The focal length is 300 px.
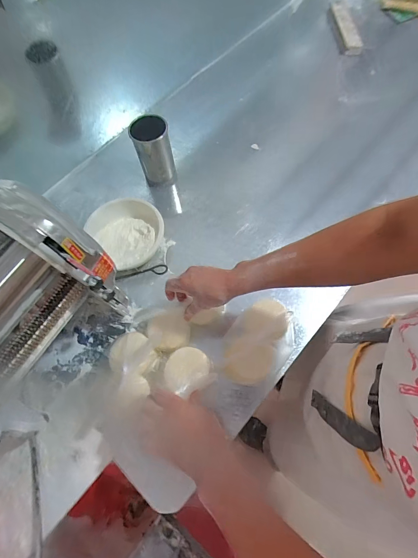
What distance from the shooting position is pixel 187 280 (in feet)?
1.789

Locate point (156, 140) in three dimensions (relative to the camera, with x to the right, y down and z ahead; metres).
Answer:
(-0.125, -0.330, 0.717)

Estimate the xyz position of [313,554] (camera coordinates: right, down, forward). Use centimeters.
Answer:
(11.5, 30.2, 33.0)

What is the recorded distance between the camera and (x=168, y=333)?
2.096 ft

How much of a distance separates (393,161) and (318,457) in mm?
871

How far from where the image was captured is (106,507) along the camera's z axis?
1020 millimetres

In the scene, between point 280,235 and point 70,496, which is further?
point 280,235

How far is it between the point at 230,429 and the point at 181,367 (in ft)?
0.556

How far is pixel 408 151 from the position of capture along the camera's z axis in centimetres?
93.4

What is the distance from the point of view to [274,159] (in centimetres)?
88.5

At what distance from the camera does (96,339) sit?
687 mm

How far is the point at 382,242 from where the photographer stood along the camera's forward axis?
375 millimetres

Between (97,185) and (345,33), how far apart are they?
104.3 centimetres

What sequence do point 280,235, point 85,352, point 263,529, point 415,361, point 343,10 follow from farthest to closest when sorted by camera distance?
1. point 343,10
2. point 280,235
3. point 85,352
4. point 263,529
5. point 415,361

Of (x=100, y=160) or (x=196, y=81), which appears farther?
(x=196, y=81)

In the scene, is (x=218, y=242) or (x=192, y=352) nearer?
(x=192, y=352)

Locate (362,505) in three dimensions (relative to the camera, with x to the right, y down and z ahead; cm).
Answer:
(23.2, 34.2, 45.4)

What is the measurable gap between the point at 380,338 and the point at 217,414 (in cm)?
34.8

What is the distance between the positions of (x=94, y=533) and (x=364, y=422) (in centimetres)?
100.2

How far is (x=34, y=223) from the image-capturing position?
1.212 feet

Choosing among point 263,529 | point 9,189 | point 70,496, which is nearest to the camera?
point 263,529

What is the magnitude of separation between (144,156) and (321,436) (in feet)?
2.431

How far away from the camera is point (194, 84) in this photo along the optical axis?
39.40 inches
